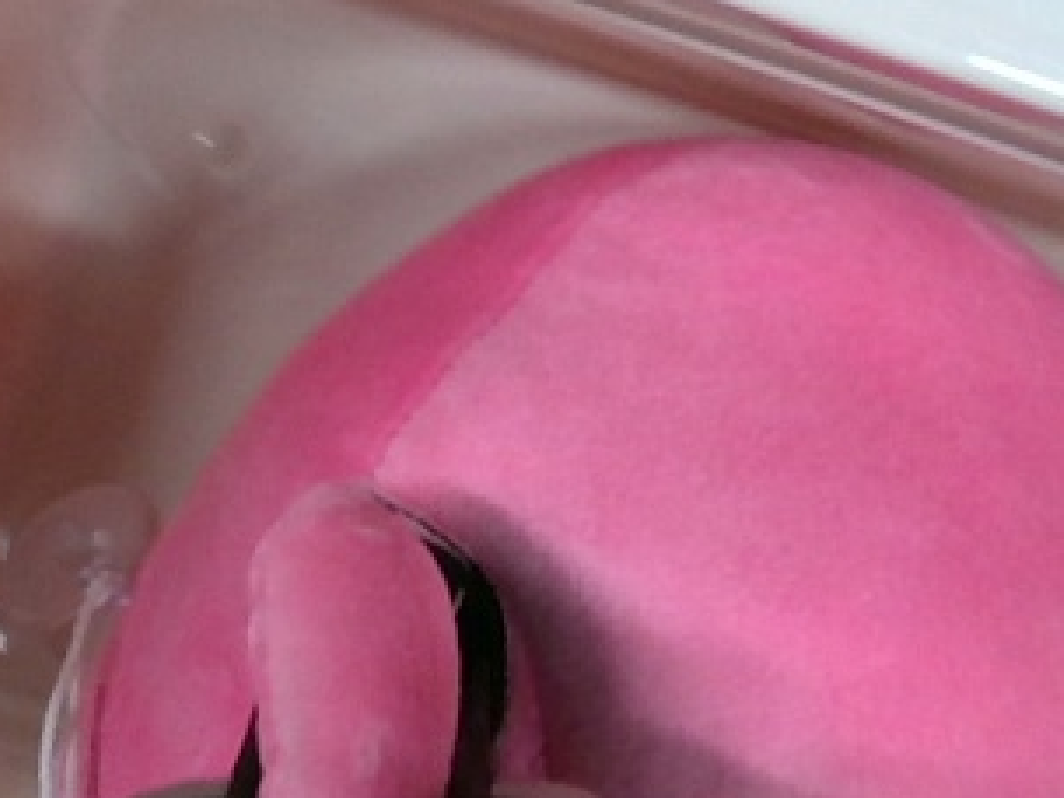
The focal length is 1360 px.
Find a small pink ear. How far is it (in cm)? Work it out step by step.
Position in the image: (355, 642)
Edges: (264, 771), (446, 771)
Size in the image = 446 - 264 = 182 px
Physical size ~ 1.6 cm
Depth = focal length * physical size / size in the image = 1360 * 1.6 / 182 = 12.0 cm
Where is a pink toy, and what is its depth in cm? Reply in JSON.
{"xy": [782, 449], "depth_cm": 18.0}
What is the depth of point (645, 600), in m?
0.17
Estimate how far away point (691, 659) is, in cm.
16.8
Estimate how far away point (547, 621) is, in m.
0.17
